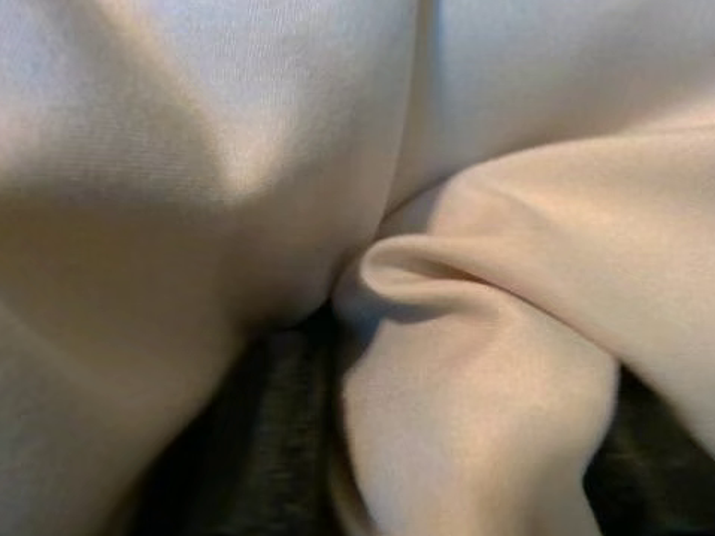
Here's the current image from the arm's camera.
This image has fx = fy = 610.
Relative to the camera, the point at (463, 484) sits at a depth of 6 cm.
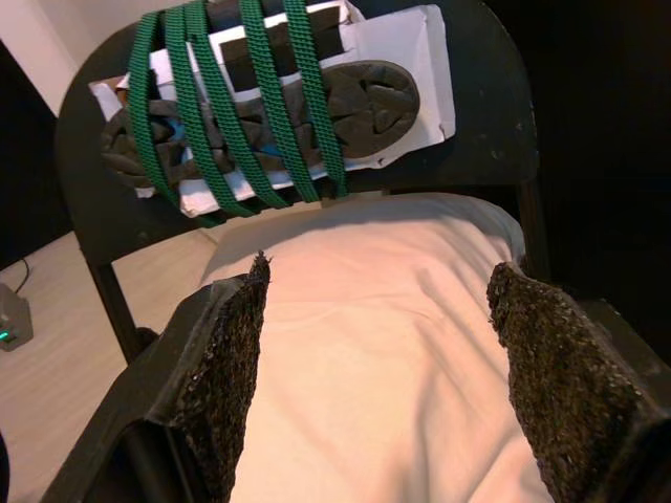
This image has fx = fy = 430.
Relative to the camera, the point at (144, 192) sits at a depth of 36 cm.
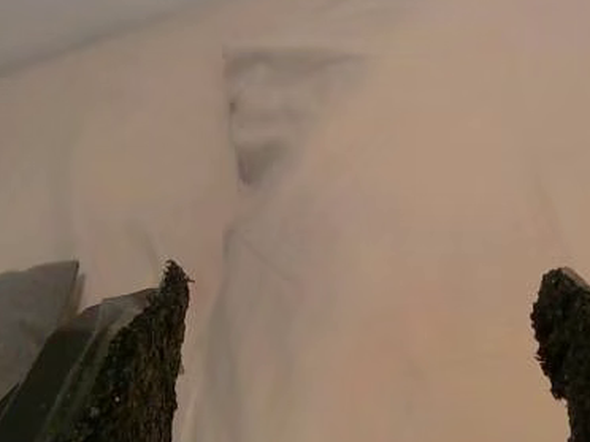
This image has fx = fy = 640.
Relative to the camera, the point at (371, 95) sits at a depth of 35 cm.
